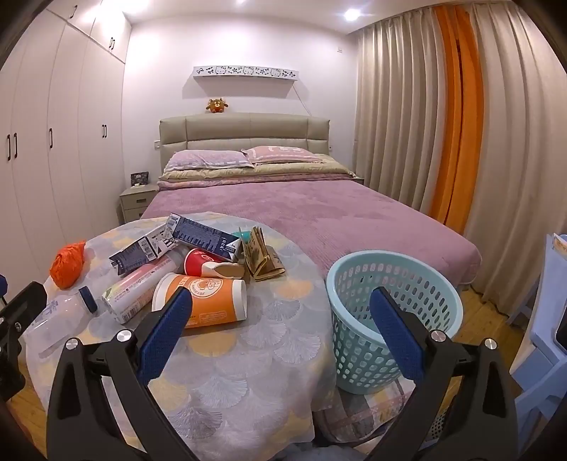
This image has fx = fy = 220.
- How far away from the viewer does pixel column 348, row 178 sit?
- Around 1.98 m.
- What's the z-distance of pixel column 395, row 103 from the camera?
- Around 1.76 m.
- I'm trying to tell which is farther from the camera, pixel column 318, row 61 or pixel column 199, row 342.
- Pixel column 318, row 61.
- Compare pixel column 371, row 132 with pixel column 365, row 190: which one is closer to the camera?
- Pixel column 365, row 190.
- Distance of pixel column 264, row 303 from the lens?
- Around 0.28 m.
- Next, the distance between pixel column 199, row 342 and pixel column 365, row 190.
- Around 1.68 m.
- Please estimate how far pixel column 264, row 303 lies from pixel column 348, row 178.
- Around 1.91 m.
